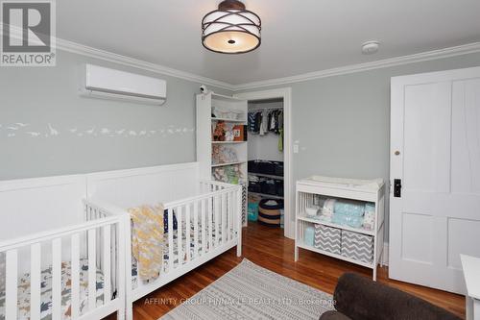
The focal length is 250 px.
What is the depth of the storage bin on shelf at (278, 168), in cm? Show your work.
Endpoints: (279, 161), (279, 176)
Physical size: about 23.6 cm
Size in the image = 176 - 161 = 15 px
Distance from the camera = focal length * physical size / size in the image = 250 * 23.6 / 15 = 393.3 cm
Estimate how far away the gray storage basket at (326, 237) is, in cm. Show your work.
Endpoints: (328, 226), (328, 252)
Physical size: about 27.5 cm
Size in the image = 252 - 226 = 26 px
Distance from the camera = focal length * physical size / size in the image = 250 * 27.5 / 26 = 264.4 cm
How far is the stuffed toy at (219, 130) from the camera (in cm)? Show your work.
Endpoints: (219, 120), (219, 141)
Physical size: about 30.2 cm
Size in the image = 141 - 120 = 21 px
Distance from the camera = focal length * physical size / size in the image = 250 * 30.2 / 21 = 359.5 cm
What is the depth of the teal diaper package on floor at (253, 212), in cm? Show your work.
Endpoints: (253, 201), (252, 221)
Physical size: about 33.6 cm
Size in the image = sqrt((253 - 252)^2 + (221 - 201)^2) = 20 px
Distance from the camera = focal length * physical size / size in the image = 250 * 33.6 / 20 = 420.0 cm
